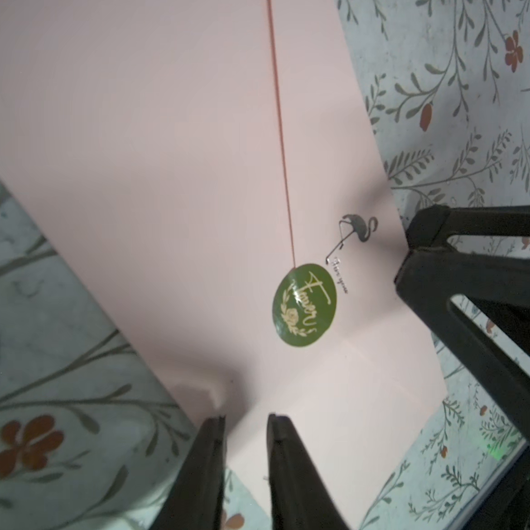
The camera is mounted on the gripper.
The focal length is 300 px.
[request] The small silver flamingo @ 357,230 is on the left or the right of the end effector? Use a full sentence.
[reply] To bring the tool in line with the small silver flamingo @ 357,230, nudge it right.
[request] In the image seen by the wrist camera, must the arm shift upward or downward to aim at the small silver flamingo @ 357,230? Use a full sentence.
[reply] The gripper, to aim squarely at the small silver flamingo @ 357,230, must move in the image up.
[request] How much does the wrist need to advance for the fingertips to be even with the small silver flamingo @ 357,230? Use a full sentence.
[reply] Measured along the approach axis, the fingertips are short of the small silver flamingo @ 357,230 by 1.7 inches.
